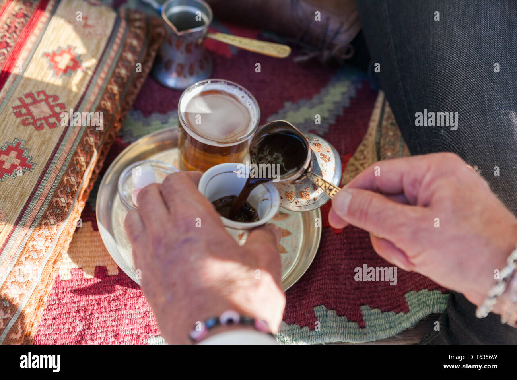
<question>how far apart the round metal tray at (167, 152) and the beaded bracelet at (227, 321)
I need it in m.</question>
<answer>0.272 meters</answer>
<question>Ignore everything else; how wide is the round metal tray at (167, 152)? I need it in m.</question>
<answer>0.221 meters</answer>
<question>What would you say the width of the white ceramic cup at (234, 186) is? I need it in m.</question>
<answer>0.066 meters</answer>
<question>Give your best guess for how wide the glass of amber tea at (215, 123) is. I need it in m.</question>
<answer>0.073 meters</answer>
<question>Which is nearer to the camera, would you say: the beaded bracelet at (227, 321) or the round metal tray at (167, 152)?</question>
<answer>the beaded bracelet</answer>
